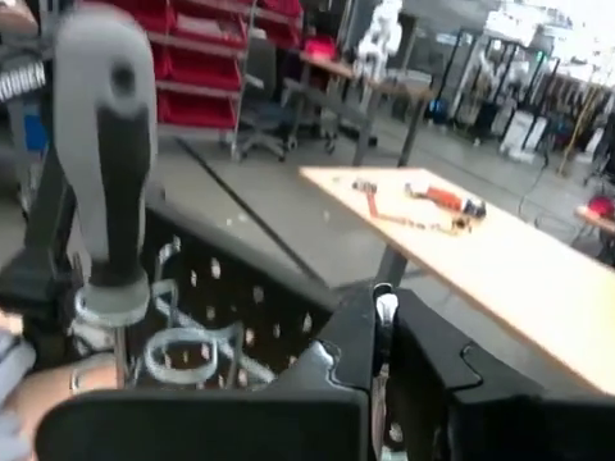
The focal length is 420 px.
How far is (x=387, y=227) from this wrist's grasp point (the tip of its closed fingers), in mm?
1181

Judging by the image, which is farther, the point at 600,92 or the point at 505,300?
the point at 600,92

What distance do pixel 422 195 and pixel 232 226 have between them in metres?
1.481

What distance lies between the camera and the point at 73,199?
56.8 cm

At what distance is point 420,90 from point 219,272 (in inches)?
137.58

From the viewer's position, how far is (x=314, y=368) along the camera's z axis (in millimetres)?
63

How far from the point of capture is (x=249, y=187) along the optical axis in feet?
10.763

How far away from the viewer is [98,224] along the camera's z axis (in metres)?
0.147

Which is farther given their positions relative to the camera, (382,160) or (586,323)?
(382,160)

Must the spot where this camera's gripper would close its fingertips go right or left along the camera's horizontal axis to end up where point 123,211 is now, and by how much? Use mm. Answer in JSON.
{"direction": "left", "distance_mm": 82}

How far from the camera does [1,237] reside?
82.31 inches

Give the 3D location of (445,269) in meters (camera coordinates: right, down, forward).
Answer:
(0.377, 0.107, 1.098)

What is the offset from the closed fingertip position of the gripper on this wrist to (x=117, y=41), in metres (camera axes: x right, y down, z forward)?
(-0.072, -0.072, 0.011)

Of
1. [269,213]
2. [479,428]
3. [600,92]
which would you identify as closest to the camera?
[479,428]

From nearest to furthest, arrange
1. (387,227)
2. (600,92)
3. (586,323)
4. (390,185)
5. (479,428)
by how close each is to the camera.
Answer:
(479,428), (586,323), (387,227), (390,185), (600,92)

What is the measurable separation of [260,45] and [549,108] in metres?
3.427

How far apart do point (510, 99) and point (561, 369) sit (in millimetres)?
4844

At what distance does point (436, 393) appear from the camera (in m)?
0.062

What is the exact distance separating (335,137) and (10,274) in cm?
429.3

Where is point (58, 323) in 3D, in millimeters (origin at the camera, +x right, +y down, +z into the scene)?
(-337, 126, 585)

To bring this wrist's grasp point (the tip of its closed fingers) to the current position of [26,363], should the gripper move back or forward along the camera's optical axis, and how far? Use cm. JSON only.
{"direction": "forward", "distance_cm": 47.6}

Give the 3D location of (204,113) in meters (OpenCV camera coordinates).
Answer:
(-0.841, -0.967, 3.484)

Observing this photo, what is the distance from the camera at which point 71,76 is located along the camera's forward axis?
0.397 ft

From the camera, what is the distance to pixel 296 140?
432.3cm

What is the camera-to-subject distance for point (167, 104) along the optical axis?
3.294m

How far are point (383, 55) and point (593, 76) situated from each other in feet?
9.562

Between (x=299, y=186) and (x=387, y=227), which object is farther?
(x=299, y=186)
